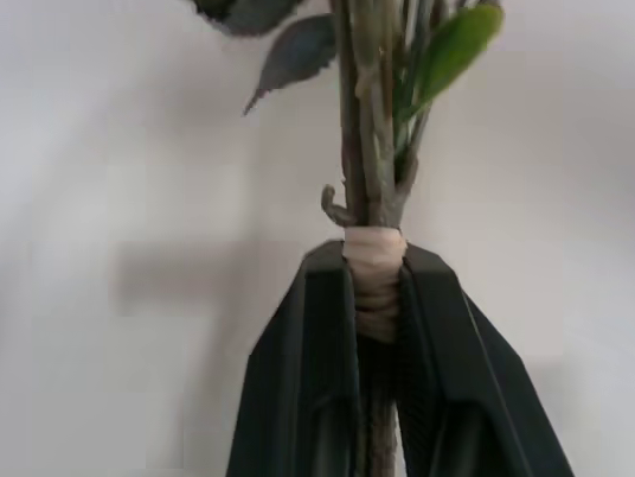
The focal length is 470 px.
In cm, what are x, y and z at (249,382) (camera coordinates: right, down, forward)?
(-0.9, 2.0, 6.6)

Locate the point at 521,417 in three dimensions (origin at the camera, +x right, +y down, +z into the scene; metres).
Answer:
(0.027, 0.024, 0.061)

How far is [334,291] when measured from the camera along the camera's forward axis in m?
0.073

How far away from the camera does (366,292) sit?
0.265 ft

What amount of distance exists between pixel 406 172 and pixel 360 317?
0.091 feet

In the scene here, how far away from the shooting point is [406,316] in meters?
0.073

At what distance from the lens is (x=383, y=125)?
8.1 cm

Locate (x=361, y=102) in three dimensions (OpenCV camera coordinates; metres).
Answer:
(0.008, -0.024, 0.080)

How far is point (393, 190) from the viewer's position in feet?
0.274

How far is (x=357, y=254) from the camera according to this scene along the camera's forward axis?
0.081m

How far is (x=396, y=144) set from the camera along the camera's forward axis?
0.085 meters

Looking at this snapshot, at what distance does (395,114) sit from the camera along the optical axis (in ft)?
0.270

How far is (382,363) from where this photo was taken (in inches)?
3.20

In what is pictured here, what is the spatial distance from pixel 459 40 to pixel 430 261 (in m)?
0.038
